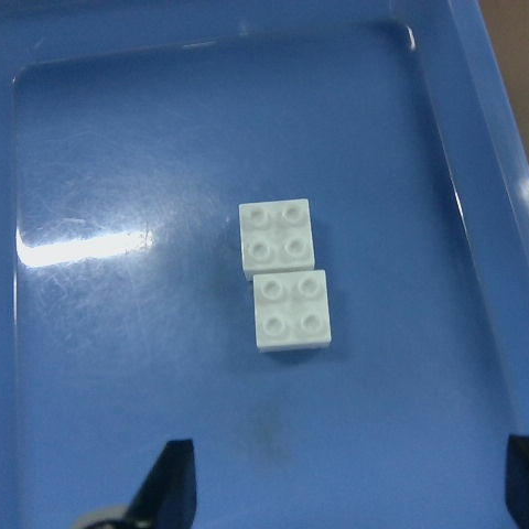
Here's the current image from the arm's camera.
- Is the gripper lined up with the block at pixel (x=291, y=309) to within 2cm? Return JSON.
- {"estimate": false}
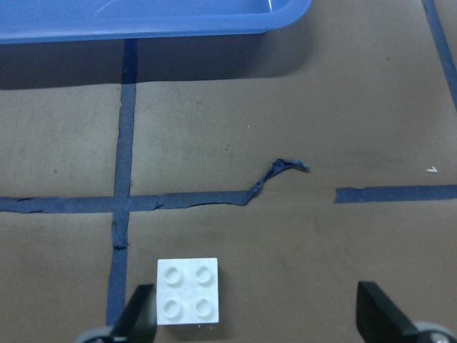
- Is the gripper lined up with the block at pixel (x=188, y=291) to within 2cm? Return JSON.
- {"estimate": false}
